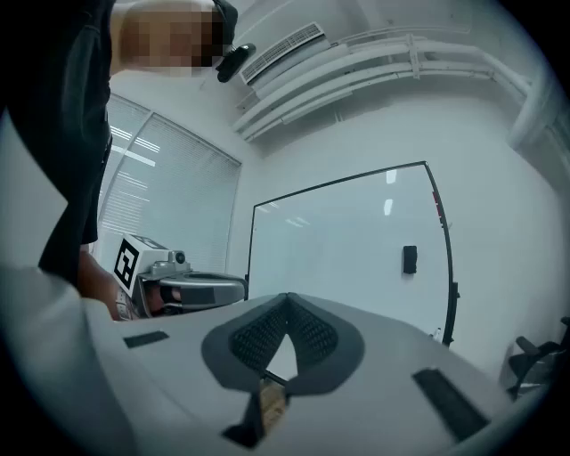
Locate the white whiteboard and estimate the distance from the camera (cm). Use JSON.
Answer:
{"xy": [347, 241], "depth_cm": 65.3}

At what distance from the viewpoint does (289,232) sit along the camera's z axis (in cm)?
88.1

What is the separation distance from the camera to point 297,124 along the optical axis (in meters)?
1.599

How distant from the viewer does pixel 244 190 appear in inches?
60.98

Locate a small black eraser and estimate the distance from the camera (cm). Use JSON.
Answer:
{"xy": [410, 259], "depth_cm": 43.8}

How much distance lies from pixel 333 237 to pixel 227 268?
1.097 metres

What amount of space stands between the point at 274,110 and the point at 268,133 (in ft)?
2.516

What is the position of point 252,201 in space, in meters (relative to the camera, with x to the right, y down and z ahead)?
(-0.415, -0.308, 1.621)

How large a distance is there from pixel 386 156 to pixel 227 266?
5.763 ft

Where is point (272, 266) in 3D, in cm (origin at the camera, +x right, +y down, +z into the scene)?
(-9.0, 27.4, 89.5)

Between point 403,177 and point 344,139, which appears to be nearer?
point 403,177

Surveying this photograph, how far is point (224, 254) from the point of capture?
1296 mm

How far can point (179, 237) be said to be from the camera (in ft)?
3.211

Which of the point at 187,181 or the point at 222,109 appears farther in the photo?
the point at 222,109

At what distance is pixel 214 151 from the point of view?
1.263 metres

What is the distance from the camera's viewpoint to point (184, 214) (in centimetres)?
103.0

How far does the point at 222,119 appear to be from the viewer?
133.2 centimetres

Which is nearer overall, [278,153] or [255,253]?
[255,253]

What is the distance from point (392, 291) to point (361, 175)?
0.621 meters
